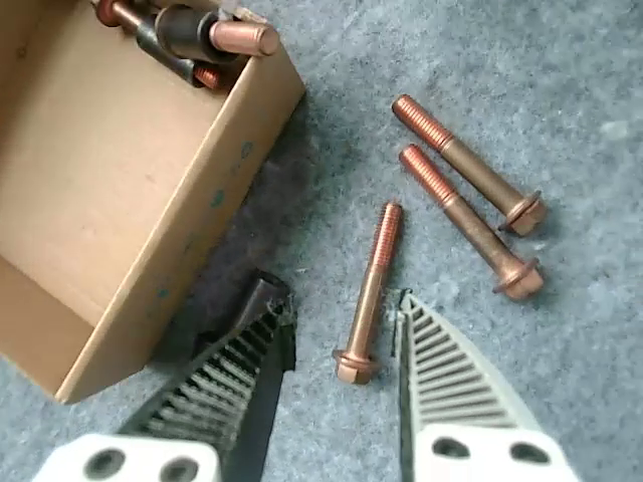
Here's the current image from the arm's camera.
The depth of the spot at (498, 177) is 0.176m.
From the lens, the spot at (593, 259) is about 0.175m away.
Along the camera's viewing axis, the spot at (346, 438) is 0.196m out.
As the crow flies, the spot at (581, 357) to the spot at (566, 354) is 0.005m.
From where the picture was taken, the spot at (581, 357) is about 0.176m away.
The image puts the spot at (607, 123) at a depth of 0.175m.
